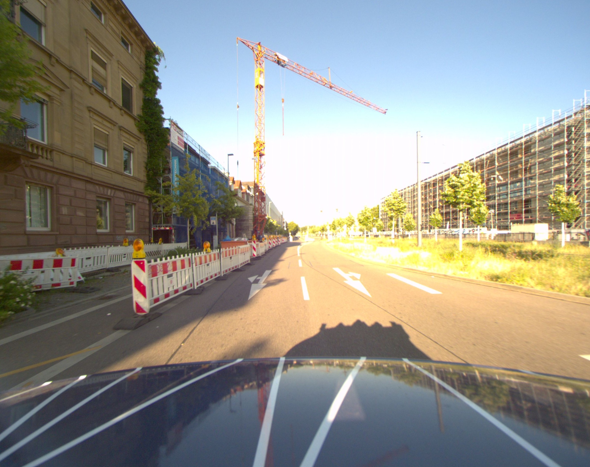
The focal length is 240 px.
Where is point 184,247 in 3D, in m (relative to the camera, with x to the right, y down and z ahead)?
(-7.63, 0.99, 16.01)

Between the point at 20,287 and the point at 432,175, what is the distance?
303 ft

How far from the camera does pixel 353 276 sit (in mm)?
9189

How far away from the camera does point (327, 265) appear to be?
12.5 m

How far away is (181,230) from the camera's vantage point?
17.8 metres

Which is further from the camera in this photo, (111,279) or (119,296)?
(111,279)

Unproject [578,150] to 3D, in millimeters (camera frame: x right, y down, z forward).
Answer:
(43395, -12640, 39366)

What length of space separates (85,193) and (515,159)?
67930mm

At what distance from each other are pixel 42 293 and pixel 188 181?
9055 mm

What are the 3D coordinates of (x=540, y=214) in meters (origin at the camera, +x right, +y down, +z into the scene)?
(45.61, -3.47, 47.29)

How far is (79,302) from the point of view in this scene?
622 cm

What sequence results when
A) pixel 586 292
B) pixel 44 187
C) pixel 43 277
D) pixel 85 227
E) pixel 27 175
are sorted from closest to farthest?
pixel 586 292 < pixel 43 277 < pixel 27 175 < pixel 44 187 < pixel 85 227

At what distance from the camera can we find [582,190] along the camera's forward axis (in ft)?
130

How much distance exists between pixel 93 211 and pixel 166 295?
996 cm

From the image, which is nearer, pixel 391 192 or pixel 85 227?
pixel 85 227

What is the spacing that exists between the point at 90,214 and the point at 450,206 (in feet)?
65.4

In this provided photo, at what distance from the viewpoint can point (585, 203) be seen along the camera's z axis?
1508 inches

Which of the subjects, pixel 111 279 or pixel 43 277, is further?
pixel 111 279

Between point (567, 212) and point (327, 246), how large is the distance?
22.1 m

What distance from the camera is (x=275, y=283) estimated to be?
8.26 metres

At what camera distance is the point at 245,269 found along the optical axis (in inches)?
474

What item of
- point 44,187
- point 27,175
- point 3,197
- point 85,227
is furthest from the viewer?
point 85,227

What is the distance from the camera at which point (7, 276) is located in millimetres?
5482
